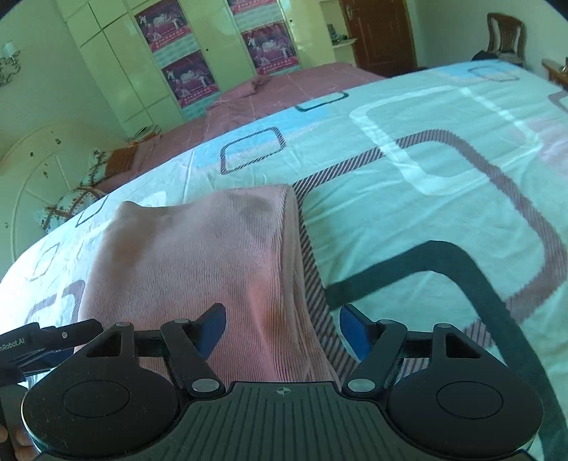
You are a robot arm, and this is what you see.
**At what distance from the camera does pixel [114, 285] appear? [centimeters]**
21.3 centimeters.

**Is pixel [411, 391] in front of pixel [134, 152], as seen from the camera?**
Yes.

**Are the camera and pixel [220, 71] separated by more than 300 centimeters?**
No.

**How far is pixel [187, 267] from where the picture was taken? [centimeters]**
22.5 centimeters.

**how far away is pixel [116, 244] from the camera in this shot
[centimeters]**
24.7 centimeters.

**What is the distance between the camera and pixel [184, 284]? [centimeters]**
21.4 centimeters.

